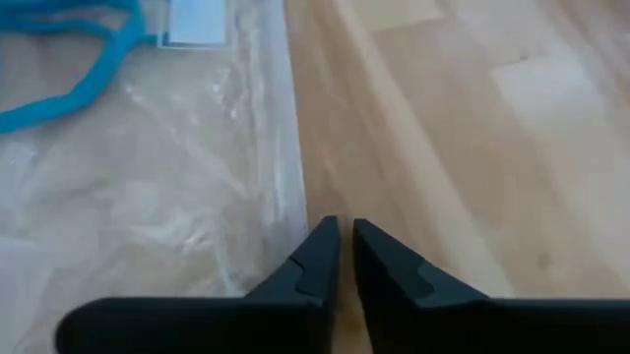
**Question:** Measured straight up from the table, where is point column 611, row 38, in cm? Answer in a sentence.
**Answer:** It's 0.0cm up.

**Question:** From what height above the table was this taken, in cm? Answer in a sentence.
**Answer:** It's 11.0cm up.

